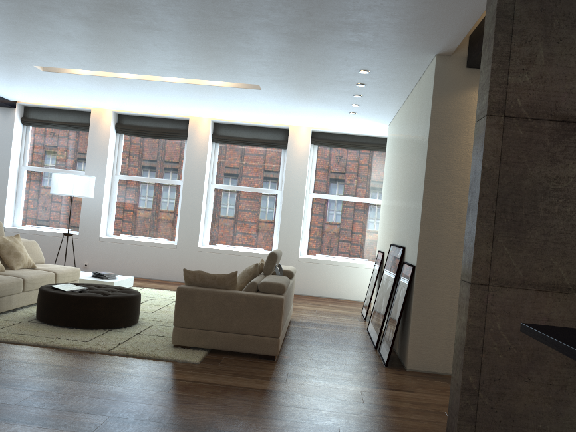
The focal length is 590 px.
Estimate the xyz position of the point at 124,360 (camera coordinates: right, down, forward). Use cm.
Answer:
(-137, 120, 492)

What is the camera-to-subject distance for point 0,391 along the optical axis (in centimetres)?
383

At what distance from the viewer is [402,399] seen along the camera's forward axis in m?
4.57

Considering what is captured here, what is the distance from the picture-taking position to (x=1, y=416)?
3411 millimetres

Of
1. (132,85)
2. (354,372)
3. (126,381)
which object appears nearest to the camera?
(126,381)

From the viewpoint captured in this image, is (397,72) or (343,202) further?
(343,202)

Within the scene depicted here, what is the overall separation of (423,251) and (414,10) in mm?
2194

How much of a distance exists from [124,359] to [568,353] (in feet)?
12.3

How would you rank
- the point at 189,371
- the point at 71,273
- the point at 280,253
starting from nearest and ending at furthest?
1. the point at 189,371
2. the point at 280,253
3. the point at 71,273

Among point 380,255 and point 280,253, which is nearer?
point 280,253

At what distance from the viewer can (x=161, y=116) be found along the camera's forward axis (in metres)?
10.9

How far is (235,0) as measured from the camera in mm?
4710

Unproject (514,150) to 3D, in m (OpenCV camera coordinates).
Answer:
(1.35, -0.39, 3.51)

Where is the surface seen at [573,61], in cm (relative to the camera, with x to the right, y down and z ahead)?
(170, -92, 350)

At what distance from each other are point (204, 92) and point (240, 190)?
299cm

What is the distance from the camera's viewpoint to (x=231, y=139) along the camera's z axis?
10937 millimetres

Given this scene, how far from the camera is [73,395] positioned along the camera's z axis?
3896 mm

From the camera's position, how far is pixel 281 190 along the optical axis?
36.2ft

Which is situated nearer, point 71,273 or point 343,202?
point 71,273

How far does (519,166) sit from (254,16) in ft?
8.74

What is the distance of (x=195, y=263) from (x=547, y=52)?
8124 millimetres

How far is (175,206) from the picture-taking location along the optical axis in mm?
11105

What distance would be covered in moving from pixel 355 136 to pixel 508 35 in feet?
24.2
